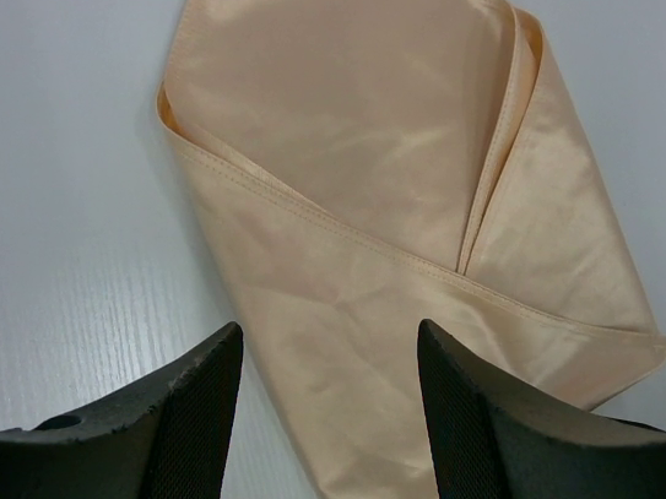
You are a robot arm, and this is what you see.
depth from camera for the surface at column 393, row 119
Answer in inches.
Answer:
Roughly 10.8in from the viewpoint.
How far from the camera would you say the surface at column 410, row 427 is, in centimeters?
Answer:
It's roughly 27.0cm from the lens.
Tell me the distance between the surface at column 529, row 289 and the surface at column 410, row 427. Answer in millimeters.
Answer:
Around 109mm.
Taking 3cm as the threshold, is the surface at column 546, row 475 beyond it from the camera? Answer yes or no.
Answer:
yes
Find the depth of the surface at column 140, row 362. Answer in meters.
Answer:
Close to 0.237m.
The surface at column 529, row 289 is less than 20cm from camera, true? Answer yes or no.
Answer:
no
